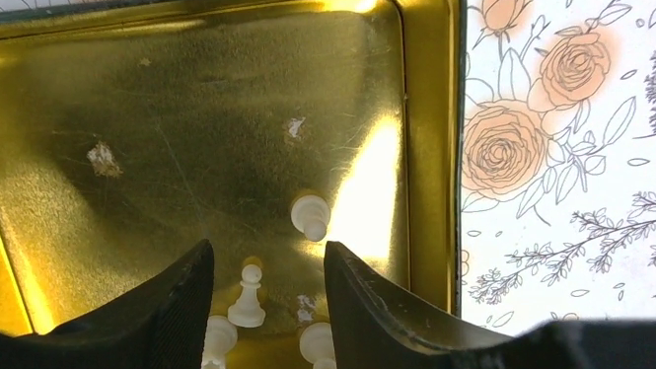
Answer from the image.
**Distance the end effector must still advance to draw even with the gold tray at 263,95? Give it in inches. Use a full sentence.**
In the pointing direction, the distance still to close between the jaws and the gold tray at 263,95 is 2.0 inches.

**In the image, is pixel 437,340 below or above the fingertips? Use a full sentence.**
Pixel 437,340 appears below the fingertips in the image.

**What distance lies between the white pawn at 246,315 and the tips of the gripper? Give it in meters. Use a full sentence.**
From the fingertips, the distance to the white pawn at 246,315 comes to 0.040 meters.

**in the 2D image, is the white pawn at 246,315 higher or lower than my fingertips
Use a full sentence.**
The white pawn at 246,315 is lower in the 2D image.

